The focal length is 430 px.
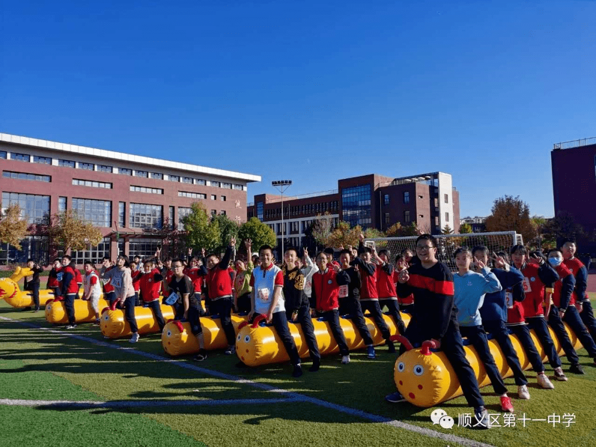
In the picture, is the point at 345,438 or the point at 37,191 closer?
the point at 345,438

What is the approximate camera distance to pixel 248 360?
267 inches

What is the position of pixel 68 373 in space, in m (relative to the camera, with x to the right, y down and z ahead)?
(-3.71, 2.43, 6.89)

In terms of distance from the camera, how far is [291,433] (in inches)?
173

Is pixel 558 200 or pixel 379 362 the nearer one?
pixel 379 362

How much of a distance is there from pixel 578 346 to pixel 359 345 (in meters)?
4.03

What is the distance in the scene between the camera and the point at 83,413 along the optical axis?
16.4ft

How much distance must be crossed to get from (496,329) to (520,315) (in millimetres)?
639

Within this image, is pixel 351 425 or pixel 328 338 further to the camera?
pixel 328 338

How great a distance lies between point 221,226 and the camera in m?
54.8

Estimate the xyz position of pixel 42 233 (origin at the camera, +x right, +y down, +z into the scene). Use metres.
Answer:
(-26.55, 1.06, 44.19)

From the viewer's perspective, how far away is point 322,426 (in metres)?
4.59

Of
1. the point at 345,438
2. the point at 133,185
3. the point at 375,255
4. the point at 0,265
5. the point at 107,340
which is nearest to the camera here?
the point at 345,438

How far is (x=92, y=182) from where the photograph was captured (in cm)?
4866

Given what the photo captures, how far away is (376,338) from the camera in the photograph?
8625 mm

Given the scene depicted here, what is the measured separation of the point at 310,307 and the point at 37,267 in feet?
41.4

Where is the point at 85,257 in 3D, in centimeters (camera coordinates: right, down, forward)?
(-2369, 384, 4741)

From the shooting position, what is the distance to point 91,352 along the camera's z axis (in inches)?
340

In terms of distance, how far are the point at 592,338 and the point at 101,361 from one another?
29.4ft

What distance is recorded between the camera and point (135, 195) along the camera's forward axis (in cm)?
5188

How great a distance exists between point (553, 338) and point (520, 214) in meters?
42.5

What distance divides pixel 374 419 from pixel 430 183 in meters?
67.7

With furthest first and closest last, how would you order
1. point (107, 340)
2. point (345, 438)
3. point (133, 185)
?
point (133, 185)
point (107, 340)
point (345, 438)
